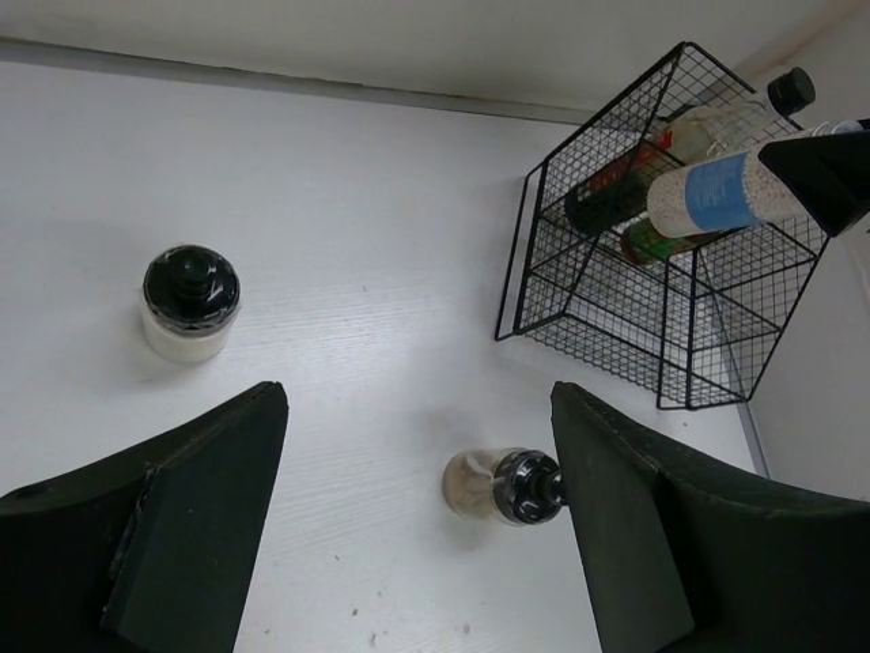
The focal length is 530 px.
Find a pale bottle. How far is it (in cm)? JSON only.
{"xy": [192, 304], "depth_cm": 33.5}
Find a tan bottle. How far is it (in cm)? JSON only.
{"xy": [503, 484], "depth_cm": 41.7}
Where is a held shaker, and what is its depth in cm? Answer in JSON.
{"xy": [714, 195], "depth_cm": 41.0}
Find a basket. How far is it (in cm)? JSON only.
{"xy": [598, 301], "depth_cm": 64.8}
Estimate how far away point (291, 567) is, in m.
0.426
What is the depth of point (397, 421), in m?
0.497
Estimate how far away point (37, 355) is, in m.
0.384
